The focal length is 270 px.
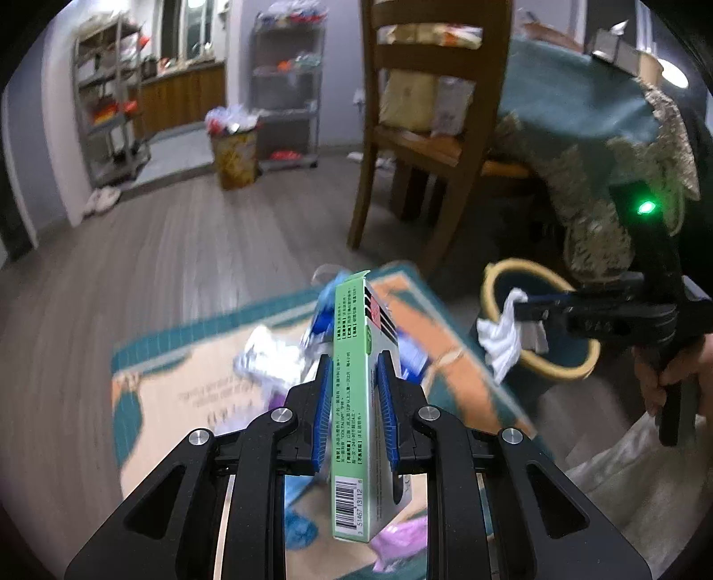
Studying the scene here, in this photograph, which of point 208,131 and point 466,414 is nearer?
point 466,414

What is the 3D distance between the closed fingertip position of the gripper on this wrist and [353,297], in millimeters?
34

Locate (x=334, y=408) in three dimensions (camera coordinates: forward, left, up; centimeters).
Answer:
(10.7, 1.0, -4.7)

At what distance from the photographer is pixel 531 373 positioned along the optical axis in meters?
0.335

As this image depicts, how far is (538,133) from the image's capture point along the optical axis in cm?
40.3

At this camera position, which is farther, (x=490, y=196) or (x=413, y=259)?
(x=413, y=259)

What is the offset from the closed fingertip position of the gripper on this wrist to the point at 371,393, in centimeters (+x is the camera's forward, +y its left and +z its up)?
(-2.3, -0.6, -0.6)

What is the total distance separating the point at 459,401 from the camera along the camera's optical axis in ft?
1.019

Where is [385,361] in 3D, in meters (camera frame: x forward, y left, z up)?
(0.115, -0.012, -0.029)

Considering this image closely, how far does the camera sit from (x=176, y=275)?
73.0cm

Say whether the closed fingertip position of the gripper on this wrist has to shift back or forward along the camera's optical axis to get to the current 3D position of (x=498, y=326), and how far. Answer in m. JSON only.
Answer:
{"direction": "forward", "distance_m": 0.091}

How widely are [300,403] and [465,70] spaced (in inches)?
20.06

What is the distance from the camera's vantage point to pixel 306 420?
0.083 meters

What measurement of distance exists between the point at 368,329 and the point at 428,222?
1023 mm

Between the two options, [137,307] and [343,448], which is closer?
[343,448]

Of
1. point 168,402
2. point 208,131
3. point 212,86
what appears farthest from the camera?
point 212,86

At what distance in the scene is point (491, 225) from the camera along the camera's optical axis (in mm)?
1125

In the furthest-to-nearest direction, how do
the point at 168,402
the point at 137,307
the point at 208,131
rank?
1. the point at 208,131
2. the point at 137,307
3. the point at 168,402

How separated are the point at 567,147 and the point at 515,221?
3.083 ft

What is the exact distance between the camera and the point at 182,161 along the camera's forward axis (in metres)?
1.495

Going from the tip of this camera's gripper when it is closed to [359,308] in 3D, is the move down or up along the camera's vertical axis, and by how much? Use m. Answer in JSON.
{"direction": "up", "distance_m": 0.028}

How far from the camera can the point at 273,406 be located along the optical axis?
0.858 feet

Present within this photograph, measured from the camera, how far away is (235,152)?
3.320 ft

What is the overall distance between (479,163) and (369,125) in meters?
0.355

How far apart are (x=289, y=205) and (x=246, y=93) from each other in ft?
2.358

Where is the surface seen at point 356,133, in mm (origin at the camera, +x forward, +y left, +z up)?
(1524, 12, 1018)

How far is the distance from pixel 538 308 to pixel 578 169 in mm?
442
